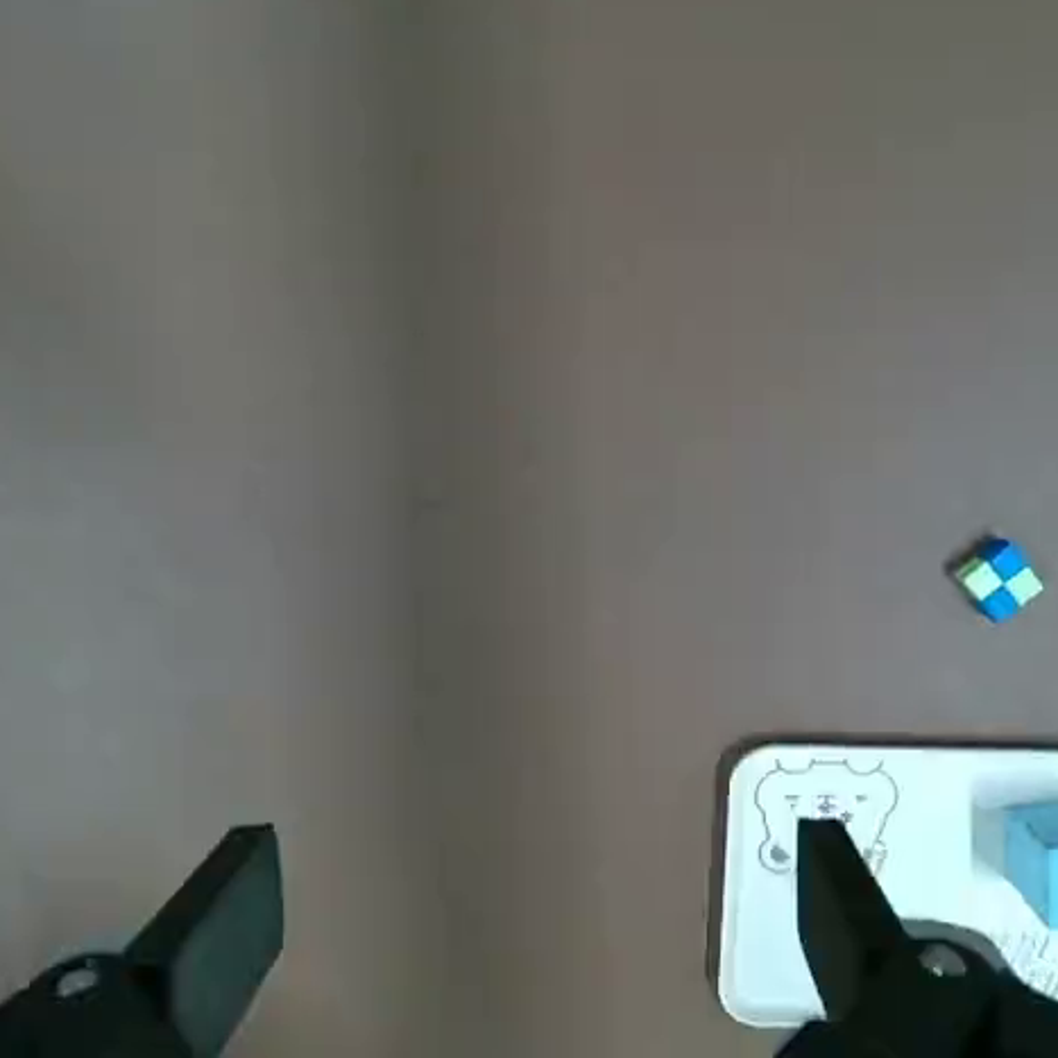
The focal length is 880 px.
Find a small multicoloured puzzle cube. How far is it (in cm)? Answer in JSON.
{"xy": [995, 572], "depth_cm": 58.9}
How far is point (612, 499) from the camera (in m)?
0.599
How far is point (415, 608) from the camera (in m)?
0.612
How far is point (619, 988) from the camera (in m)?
0.654
